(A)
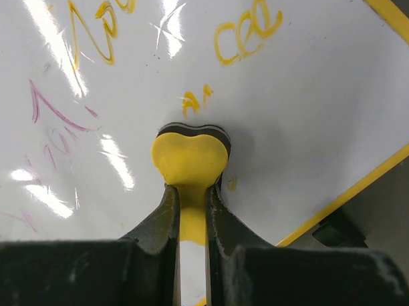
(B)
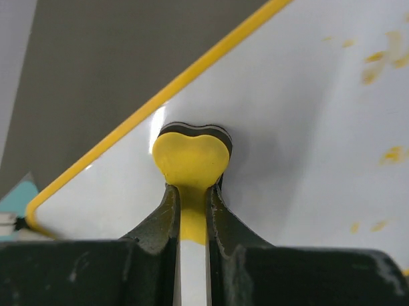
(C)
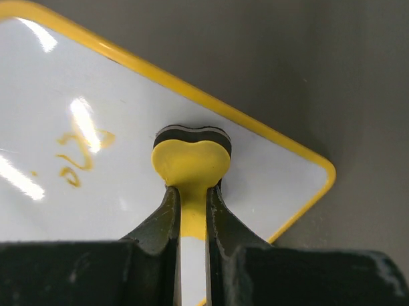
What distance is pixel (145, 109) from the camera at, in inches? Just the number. 5.4
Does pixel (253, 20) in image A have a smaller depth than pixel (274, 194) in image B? Yes
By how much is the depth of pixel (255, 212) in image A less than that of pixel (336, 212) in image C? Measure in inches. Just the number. 1.4
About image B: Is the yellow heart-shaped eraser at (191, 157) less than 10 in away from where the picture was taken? Yes
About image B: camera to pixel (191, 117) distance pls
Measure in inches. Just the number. 5.5
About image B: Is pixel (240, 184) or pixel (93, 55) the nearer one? pixel (240, 184)
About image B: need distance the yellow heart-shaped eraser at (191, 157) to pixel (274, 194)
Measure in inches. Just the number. 2.5
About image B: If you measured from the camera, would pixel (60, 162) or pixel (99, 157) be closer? pixel (99, 157)
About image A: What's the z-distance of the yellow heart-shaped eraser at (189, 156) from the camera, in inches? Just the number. 5.2
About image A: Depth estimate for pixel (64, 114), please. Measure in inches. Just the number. 5.8
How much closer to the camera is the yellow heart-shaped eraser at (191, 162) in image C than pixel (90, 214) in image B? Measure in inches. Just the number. 1.8
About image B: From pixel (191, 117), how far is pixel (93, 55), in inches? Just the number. 12.5
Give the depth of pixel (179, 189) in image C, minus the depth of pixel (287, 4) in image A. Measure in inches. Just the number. 0.9
